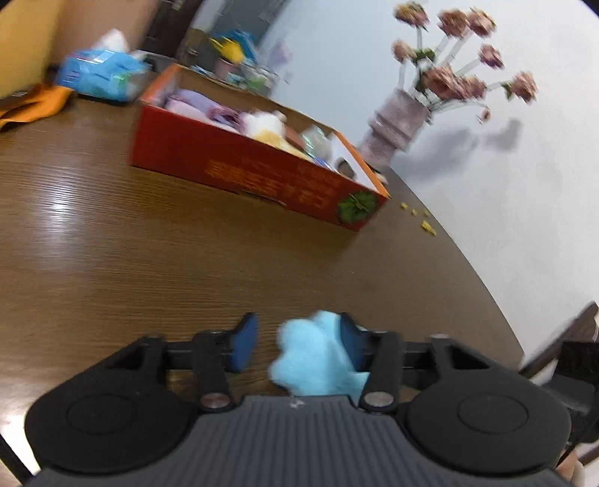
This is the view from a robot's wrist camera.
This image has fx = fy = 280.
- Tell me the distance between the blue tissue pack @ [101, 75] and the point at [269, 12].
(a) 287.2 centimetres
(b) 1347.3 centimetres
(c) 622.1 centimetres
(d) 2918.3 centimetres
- (a) 287.2 centimetres
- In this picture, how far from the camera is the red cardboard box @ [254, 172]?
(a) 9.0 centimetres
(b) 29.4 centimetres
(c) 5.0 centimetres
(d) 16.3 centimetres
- (b) 29.4 centimetres
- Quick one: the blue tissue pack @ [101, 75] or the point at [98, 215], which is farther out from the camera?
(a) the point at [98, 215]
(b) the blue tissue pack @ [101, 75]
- (b) the blue tissue pack @ [101, 75]
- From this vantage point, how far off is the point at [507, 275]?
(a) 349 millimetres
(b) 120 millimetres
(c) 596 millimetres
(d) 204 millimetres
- (c) 596 millimetres
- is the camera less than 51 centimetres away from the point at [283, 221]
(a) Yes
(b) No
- (a) Yes
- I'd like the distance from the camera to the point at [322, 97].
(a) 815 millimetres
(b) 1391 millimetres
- (b) 1391 millimetres
